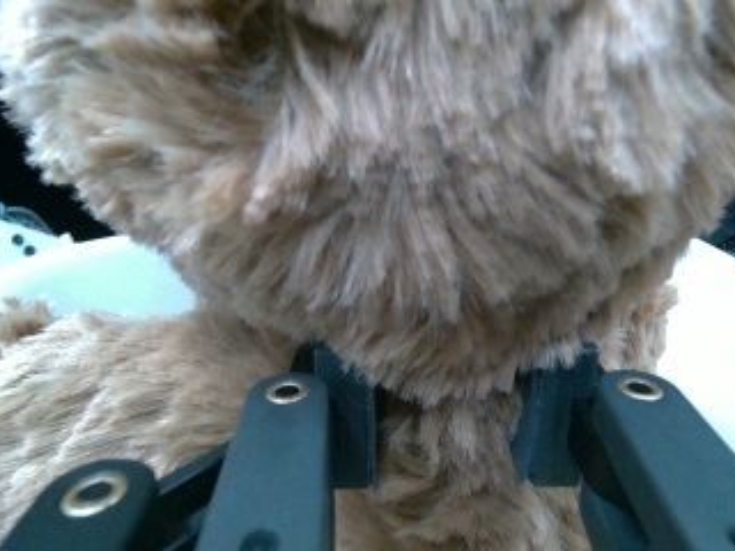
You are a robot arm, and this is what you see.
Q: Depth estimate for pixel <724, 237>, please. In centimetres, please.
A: About 181.5 cm.
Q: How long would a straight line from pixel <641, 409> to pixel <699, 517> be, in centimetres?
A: It's about 1.9 cm.
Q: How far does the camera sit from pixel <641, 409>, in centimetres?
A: Its depth is about 6.5 cm.
